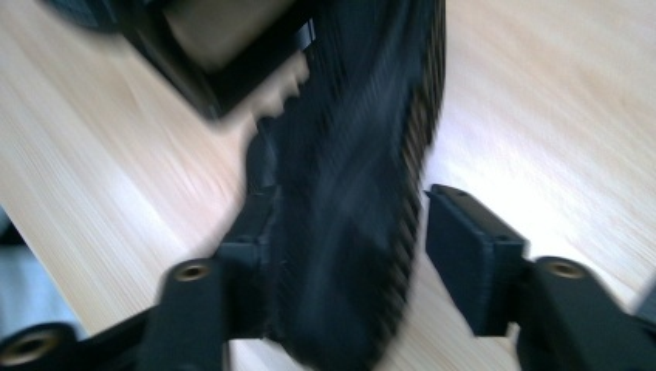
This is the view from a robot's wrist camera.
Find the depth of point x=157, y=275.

About 222 mm from the camera.

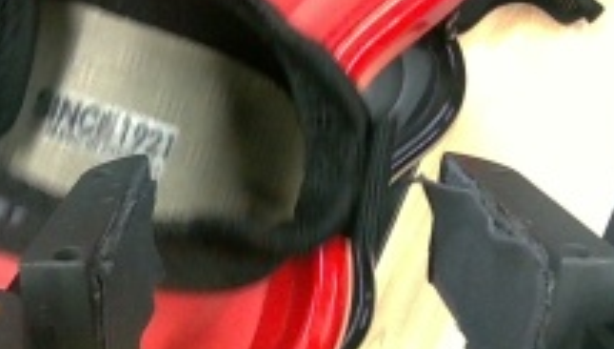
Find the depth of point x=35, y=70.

About 182 mm from the camera.

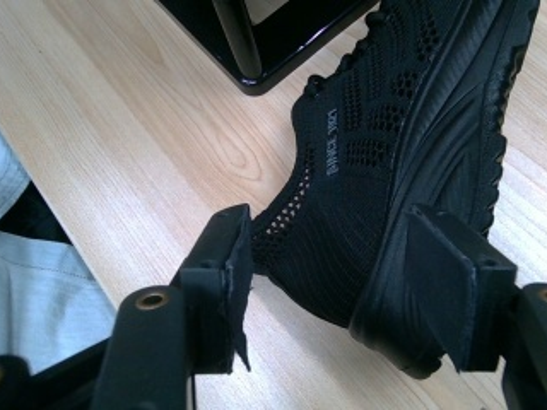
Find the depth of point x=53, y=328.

About 292 mm from the camera.

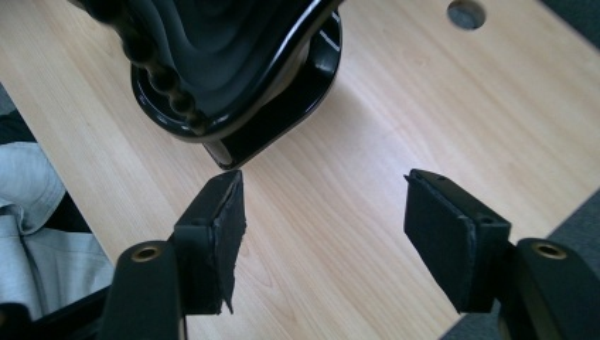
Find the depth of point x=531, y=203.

About 331 mm from the camera.

